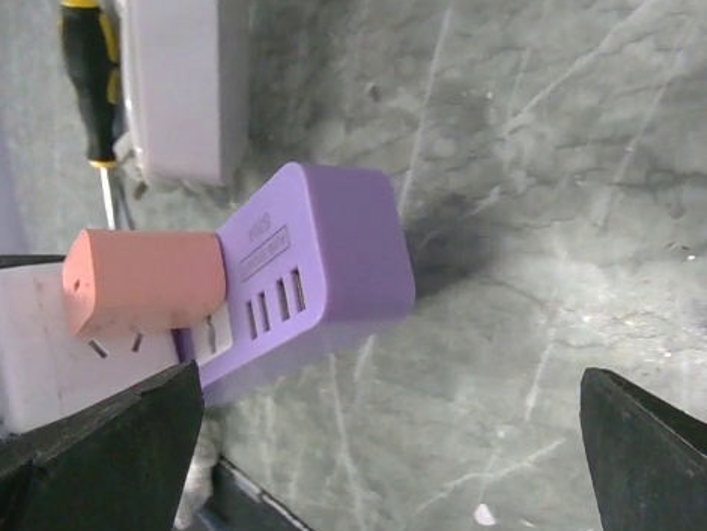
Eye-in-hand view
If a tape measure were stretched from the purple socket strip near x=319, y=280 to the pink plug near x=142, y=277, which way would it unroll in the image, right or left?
left
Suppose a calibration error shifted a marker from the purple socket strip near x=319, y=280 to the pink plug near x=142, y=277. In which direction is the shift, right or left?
left
